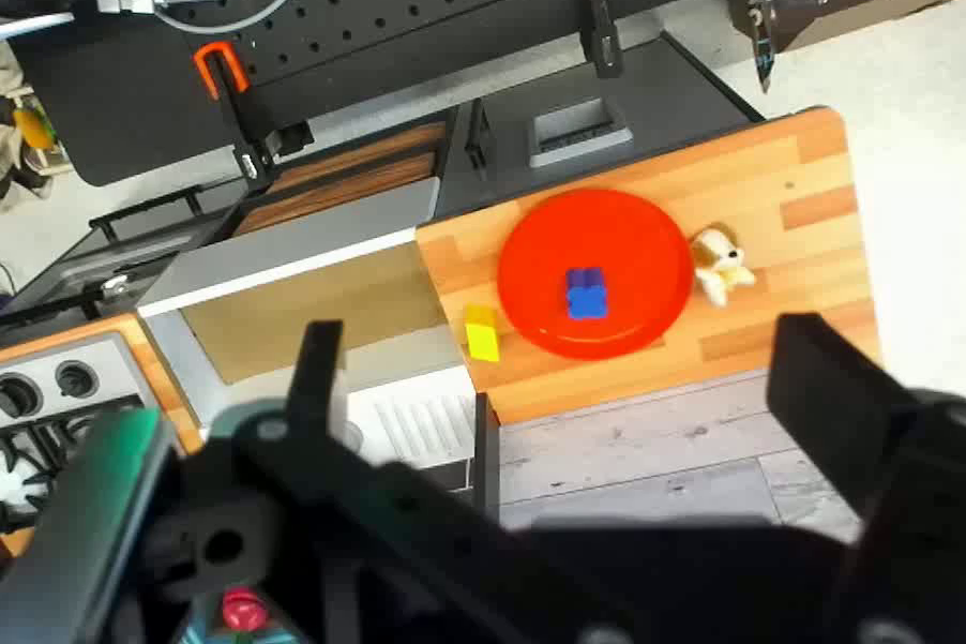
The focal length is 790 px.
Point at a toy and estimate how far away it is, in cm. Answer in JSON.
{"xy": [720, 265], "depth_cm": 74.7}
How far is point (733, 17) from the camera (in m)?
1.193
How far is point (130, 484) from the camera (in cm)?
9.9
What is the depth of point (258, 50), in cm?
59.6
